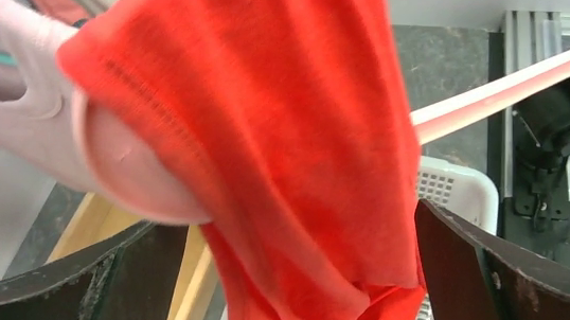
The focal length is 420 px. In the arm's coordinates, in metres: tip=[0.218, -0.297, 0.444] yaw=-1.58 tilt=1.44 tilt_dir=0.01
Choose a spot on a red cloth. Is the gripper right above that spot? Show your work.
Red cloth: at (248, 59)
Going straight down, the gripper lands at: (300, 210)
Offset right in the image ≈ -0.001 m
Offset up in the image ≈ 0.010 m
Image right, in the arm's axes = (cos(yaw), sin(yaw)) = (cos(-1.58), sin(-1.58)) = (-0.009, -1.000)
Image up, in the arm's axes = (-sin(yaw), cos(yaw)) = (1.000, -0.009)
Move = offset right × image right + offset up × image up = -0.001 × (-0.009, -1.000) + 0.010 × (1.000, -0.009) = (0.010, 0.001) m
Target = tip + move = (0.218, -0.297) + (0.010, 0.001) = (0.228, -0.296) m
Distance to move = √(0.010² + 0.001²) = 0.010 m
Lined up (within 0.02 m)? 0.010 < 0.02, so yes
